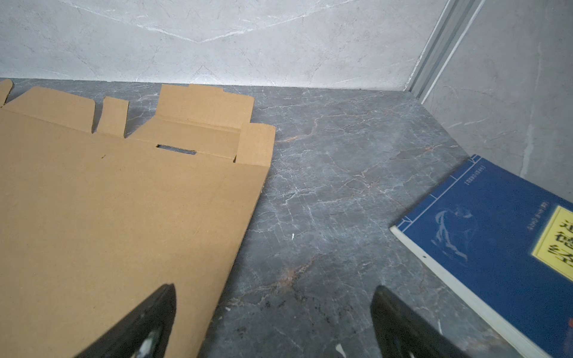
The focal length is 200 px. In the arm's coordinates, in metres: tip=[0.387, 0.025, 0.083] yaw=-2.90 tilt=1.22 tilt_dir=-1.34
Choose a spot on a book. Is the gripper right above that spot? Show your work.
Book: pixel (483, 236)
Where the gripper would land: (268, 326)
Error right in the picture ≈ 0.203 m
Error up in the picture ≈ 0.064 m
Picture right, in the arm's axes = (cos(yaw), sin(yaw)) = (cos(-2.90), sin(-2.90)) = (-0.971, -0.239)
Picture up, in the arm's axes = (-sin(yaw), cos(yaw)) = (0.239, -0.971)
Move = error right × picture right + error up × picture up = 0.203 × (-0.971, -0.239) + 0.064 × (0.239, -0.971) = (-0.182, -0.111) m
Target = tip + move = (0.387, 0.025) + (-0.182, -0.111) = (0.205, -0.086) m
Length of the move = √((-0.182)² + (-0.111)²) = 0.213 m
Lined up (within 0.02 m)? 0.213 ≥ 0.02, so no
